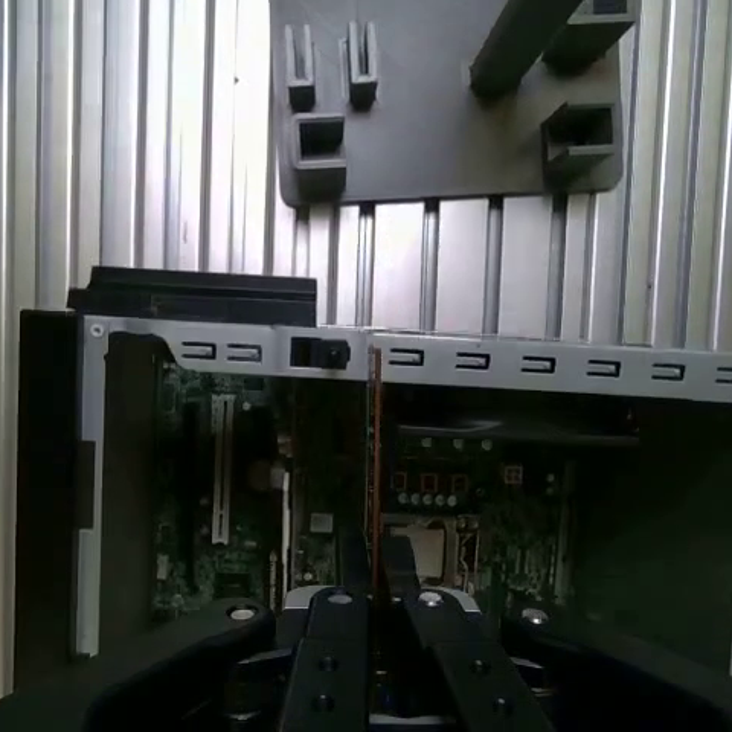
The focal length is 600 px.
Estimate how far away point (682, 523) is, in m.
0.256
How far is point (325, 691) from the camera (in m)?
0.081
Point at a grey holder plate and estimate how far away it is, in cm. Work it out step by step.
Pixel: (429, 141)
Edge pixels: (273, 103), (619, 95)
Apparent size = sqrt((619 - 273)**2 + (103 - 95)**2) = 346 px
Real size ~ 20.7 cm
Distance = focal length * real size / apparent size = 600 * 20.7 / 346 = 35.9 cm
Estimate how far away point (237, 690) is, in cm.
10.2
